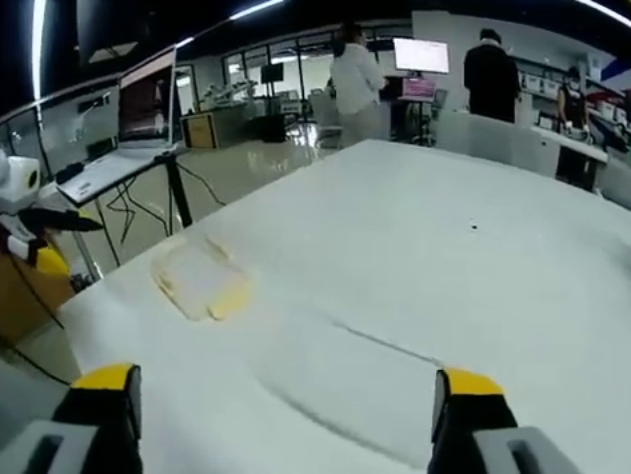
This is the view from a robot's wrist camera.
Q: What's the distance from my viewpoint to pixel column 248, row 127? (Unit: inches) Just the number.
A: 197.2
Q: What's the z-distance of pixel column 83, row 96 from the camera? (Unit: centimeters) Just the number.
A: 380.3
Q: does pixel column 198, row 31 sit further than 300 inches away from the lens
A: Nope.
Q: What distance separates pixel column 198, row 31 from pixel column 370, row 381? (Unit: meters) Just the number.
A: 6.294
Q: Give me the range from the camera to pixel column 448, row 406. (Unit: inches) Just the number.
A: 2.8
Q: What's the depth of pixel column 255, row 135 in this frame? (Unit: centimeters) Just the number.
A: 514.1
